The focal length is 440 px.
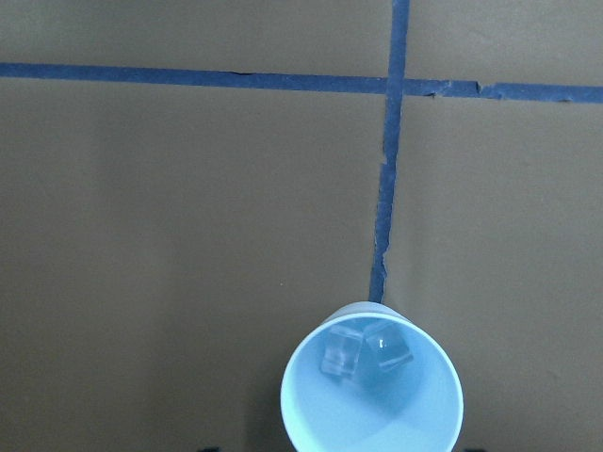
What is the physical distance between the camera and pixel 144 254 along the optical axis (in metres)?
0.28

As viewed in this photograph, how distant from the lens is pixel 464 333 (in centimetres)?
26.0

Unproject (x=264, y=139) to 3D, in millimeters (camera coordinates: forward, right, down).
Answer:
(273, -24, -53)

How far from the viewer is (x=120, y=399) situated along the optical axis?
287 millimetres

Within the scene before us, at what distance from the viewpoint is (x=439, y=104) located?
0.852 feet

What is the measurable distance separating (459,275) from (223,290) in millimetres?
145

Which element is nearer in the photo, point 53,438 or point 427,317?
point 427,317

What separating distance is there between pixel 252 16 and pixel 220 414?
0.830 feet

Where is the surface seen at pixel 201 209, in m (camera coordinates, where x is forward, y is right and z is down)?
(0.278, -0.065, -0.010)

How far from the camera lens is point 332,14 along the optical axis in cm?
26.6

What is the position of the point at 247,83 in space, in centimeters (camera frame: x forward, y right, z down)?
(27.3, -3.5, -8.9)

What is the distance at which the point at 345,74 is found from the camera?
266mm

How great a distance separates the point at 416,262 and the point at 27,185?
26.0 cm

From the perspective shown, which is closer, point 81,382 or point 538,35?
point 538,35

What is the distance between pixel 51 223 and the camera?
291 mm

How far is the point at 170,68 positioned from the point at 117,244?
0.12 m

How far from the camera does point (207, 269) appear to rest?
278 mm

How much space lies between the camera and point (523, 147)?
0.834 feet

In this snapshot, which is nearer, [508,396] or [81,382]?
[508,396]

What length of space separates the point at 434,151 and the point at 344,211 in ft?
0.21

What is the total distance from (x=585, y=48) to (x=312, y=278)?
8.18 inches
